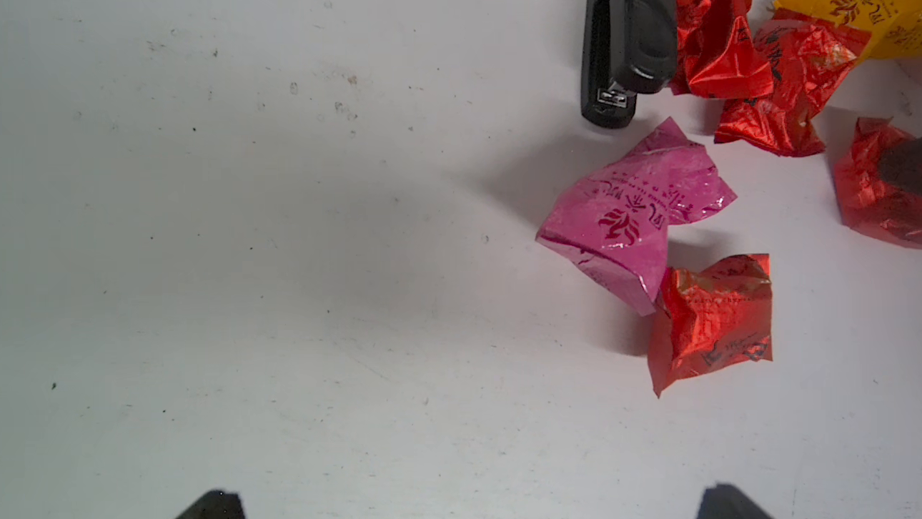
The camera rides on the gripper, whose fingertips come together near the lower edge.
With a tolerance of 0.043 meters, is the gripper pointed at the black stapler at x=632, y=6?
no
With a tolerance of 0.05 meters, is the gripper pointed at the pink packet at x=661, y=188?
no
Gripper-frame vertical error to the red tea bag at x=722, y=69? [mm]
Move 49 millimeters up.
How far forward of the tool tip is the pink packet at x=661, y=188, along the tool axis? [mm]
That'd be 120 millimeters.
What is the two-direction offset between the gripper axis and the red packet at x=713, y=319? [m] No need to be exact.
The gripper should go 0.10 meters right and 0.04 meters down.
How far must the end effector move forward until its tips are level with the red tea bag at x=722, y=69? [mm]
About 193 millimeters.
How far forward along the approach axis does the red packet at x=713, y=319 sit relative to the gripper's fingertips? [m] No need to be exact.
0.11 meters more.
